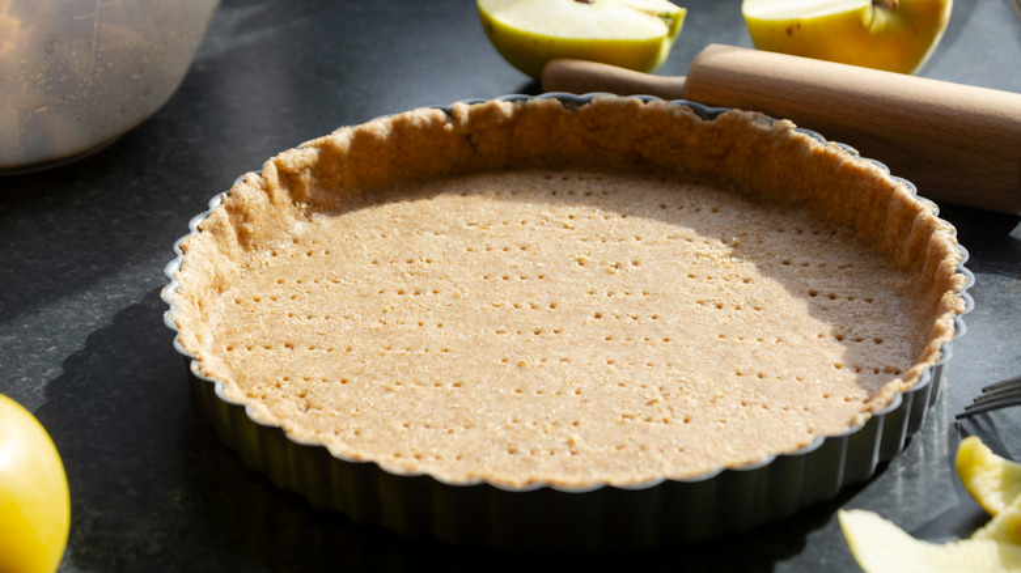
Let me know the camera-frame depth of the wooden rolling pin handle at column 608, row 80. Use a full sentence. Along the camera's viewing axis, the wooden rolling pin handle at column 608, row 80 is 0.623 meters out.
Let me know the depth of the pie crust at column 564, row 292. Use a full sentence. Along the camera's viewing axis, the pie crust at column 564, row 292 is 0.541 meters out.
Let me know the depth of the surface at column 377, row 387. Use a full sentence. Along the camera's viewing axis, the surface at column 377, row 387 is 0.497 meters out.
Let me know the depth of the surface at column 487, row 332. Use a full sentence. Along the camera's viewing axis, the surface at column 487, row 332 is 0.520 meters out.
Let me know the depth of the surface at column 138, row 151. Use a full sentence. Along the camera's viewing axis, the surface at column 138, row 151 is 0.651 meters out.
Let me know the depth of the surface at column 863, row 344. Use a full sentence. Along the camera's viewing axis, the surface at column 863, row 344 is 0.510 meters out.
